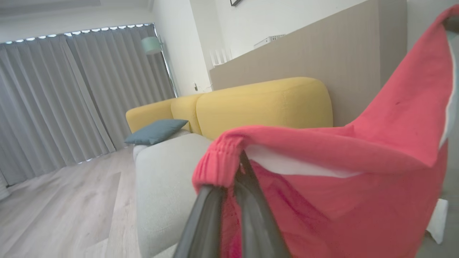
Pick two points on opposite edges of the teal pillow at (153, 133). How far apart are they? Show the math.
Physical size ≈ 49.7 cm
Edge pixels: (134, 143), (181, 119)
Size in the image = √((181 - 134)² + (143 - 119)²) = 53 px
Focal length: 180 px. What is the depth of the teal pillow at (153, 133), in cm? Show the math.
Distance from the camera = focal length × physical size / size in the image = 180 × 49.7 / 53 = 168.8 cm
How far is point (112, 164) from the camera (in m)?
2.47
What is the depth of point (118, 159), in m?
2.63
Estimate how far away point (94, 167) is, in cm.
253.3
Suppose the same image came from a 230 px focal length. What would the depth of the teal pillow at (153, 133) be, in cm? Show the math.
Distance from the camera = focal length × physical size / size in the image = 230 × 49.7 / 53 = 215.7 cm
